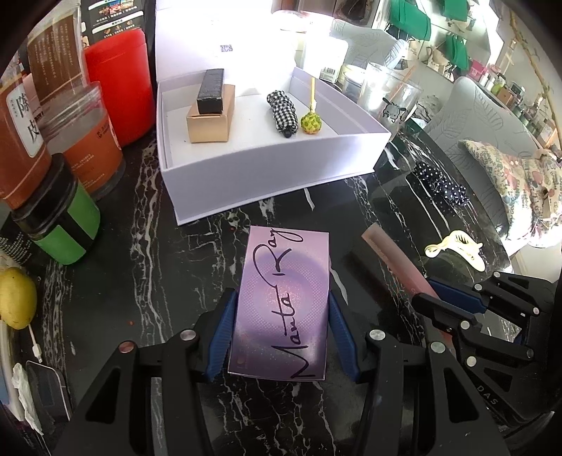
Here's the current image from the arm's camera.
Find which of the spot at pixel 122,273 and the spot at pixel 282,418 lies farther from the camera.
The spot at pixel 122,273.
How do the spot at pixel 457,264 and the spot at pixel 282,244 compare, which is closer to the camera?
The spot at pixel 282,244.
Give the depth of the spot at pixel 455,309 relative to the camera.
Approximately 104 mm.
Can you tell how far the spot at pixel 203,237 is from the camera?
Approximately 164 mm.
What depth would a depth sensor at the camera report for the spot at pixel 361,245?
Approximately 180 mm.
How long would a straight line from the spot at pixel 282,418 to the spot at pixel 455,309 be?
Approximately 137 mm.
